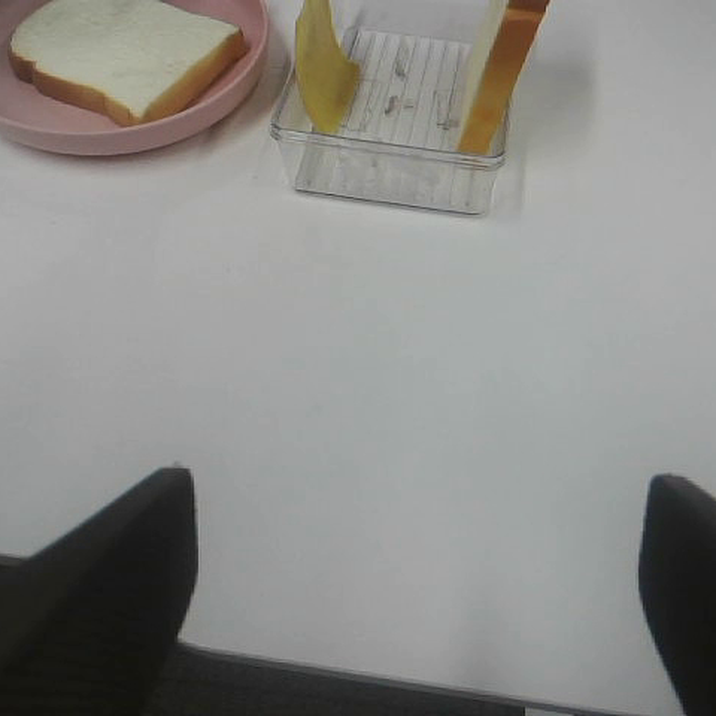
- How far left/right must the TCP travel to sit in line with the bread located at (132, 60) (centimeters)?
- Left 17.4 centimeters
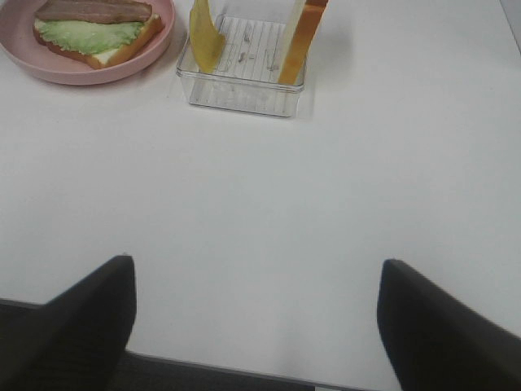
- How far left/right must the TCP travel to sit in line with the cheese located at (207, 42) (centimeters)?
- Left 5.4 centimeters
